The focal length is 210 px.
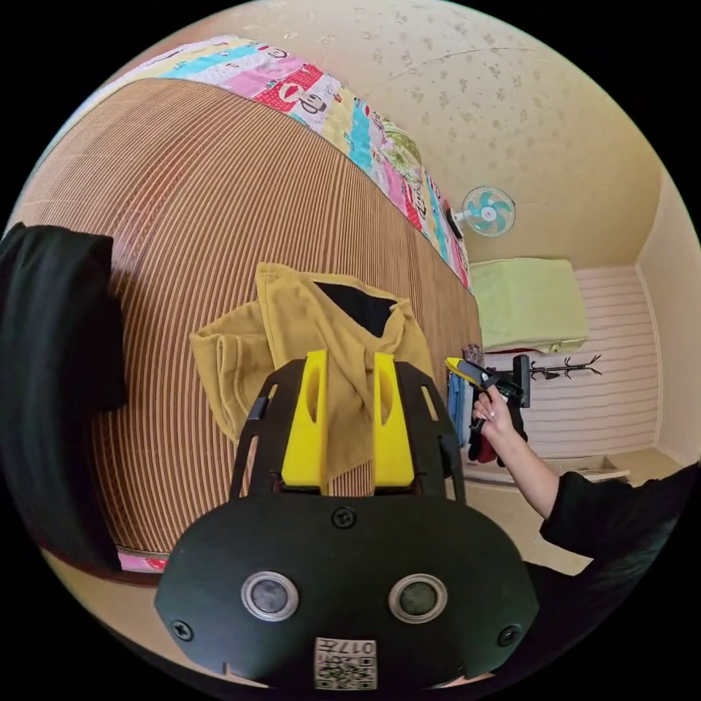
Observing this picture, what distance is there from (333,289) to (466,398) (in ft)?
2.007

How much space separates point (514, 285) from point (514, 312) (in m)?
0.269

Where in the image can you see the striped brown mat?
(219, 190)

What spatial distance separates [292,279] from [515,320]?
6.710ft

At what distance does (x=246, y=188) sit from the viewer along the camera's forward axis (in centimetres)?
21.5

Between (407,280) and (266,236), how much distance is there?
1.320 feet

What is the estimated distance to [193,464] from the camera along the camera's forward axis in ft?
0.521

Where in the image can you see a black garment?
(51, 365)

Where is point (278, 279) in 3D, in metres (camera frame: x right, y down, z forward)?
(-0.097, -0.099, 0.241)

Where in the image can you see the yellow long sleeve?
[307, 321]

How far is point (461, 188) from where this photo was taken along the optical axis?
3.185ft

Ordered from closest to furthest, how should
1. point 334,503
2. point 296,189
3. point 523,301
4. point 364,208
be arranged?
point 334,503
point 296,189
point 364,208
point 523,301

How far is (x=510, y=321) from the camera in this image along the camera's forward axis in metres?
1.569

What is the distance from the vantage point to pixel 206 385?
0.588 feet

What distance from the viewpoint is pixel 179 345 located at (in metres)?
0.164

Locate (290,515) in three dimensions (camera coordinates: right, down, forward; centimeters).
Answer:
(-1.8, 4.4, 4.5)

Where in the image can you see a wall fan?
(488,212)

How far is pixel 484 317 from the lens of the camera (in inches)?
67.55

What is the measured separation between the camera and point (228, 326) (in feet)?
0.661

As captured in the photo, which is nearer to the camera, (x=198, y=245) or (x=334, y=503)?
(x=334, y=503)

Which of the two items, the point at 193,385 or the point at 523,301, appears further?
the point at 523,301
